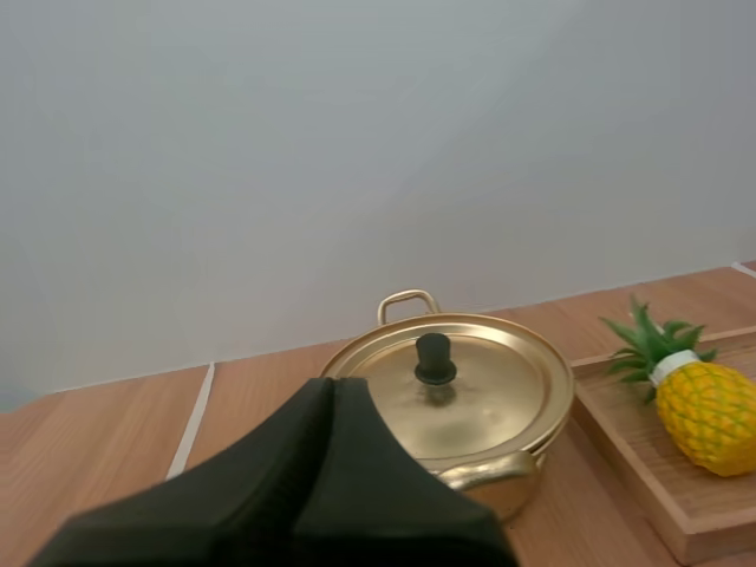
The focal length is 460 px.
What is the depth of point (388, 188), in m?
0.457
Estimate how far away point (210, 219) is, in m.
0.449
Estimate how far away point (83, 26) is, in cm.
37.6
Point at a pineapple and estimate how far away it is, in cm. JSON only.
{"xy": [704, 398], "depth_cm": 27.0}
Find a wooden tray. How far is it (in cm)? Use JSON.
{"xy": [702, 513], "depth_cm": 26.0}
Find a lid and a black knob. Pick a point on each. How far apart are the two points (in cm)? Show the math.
Lid: pixel (468, 389), depth ≈ 28.7 cm
Black knob: pixel (434, 369), depth ≈ 29.5 cm
Gap across the image ≈ 2.4 cm
Depth gap = 29.5 − 28.7 = 0.8 cm
Straight-line distance = √(gap across the image² + depth gap²) = √(2.4² + 0.8²) = 2.5 cm
